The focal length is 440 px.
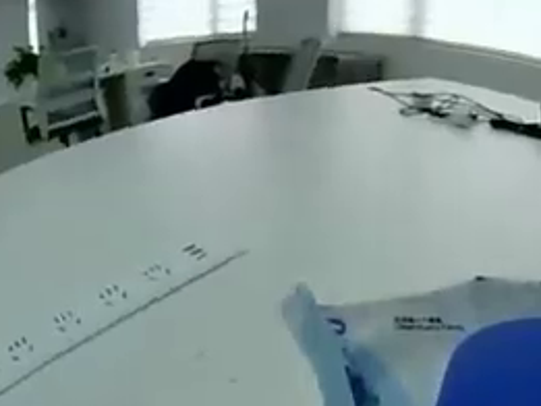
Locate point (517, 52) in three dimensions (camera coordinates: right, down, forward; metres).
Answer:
(1.202, -0.844, 1.924)

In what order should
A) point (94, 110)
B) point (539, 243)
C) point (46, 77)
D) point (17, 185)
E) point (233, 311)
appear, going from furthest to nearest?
1. point (94, 110)
2. point (46, 77)
3. point (17, 185)
4. point (539, 243)
5. point (233, 311)

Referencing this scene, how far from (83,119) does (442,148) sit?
2.775 meters

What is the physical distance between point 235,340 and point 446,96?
100.7 centimetres

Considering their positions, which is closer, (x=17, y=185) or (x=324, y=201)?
(x=324, y=201)

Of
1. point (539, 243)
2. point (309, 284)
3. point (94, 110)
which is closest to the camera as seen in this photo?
point (309, 284)

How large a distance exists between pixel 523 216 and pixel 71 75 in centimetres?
301.0

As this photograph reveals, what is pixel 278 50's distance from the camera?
2.474m

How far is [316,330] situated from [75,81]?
3113 millimetres

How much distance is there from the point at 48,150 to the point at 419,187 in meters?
2.802

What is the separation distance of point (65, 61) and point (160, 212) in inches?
109.88

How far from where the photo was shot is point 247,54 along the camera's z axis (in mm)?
2629

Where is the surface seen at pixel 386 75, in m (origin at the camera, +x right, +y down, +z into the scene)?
(0.656, -0.782, 2.494)

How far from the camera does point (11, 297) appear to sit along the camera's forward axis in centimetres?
32.7

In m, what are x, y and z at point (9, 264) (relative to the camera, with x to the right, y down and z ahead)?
(-0.263, 0.044, 0.382)

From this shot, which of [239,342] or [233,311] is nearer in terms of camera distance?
[239,342]

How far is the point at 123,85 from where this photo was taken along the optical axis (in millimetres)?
2928

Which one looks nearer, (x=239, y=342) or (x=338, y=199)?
(x=239, y=342)

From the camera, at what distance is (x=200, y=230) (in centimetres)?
41.0

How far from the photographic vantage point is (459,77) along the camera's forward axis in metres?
2.163

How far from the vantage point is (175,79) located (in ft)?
8.071

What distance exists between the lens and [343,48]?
266.3cm

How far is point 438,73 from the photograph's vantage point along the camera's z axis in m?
2.248
